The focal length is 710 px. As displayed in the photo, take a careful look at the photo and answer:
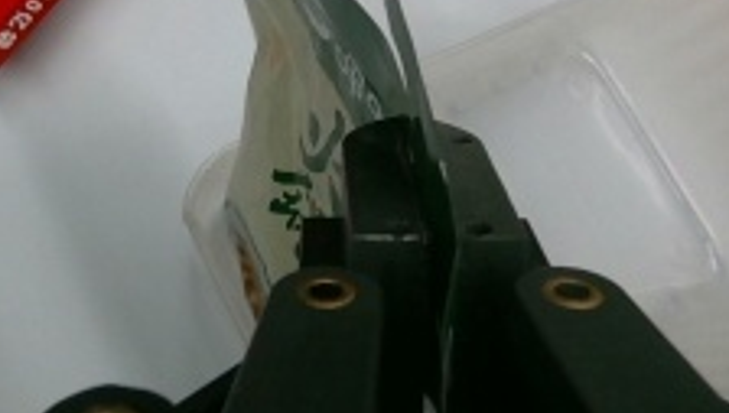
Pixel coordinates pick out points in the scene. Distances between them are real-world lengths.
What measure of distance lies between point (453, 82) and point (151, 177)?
0.446 ft

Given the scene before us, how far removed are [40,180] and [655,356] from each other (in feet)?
0.77

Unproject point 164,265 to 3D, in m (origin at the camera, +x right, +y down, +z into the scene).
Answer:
(-0.072, 0.021, 0.255)

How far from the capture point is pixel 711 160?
1.039 feet

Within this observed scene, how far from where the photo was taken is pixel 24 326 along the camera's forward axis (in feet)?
0.78

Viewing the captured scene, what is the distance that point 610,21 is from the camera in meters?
0.34

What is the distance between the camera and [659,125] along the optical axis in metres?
0.33

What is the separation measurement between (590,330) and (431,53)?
0.839 feet

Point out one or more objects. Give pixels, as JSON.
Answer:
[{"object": "green-and-white packet", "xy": [307, 50]}]

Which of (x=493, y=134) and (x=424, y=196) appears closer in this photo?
(x=424, y=196)

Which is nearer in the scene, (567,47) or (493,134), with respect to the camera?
(493,134)

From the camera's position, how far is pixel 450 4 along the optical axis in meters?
0.32

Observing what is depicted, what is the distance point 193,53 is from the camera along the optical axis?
0.28 metres

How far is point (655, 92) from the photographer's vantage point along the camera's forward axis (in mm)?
324

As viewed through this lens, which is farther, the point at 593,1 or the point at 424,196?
the point at 593,1

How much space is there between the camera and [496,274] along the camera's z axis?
0.08 meters

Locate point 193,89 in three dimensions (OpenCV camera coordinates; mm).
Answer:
(-67, -46, 274)
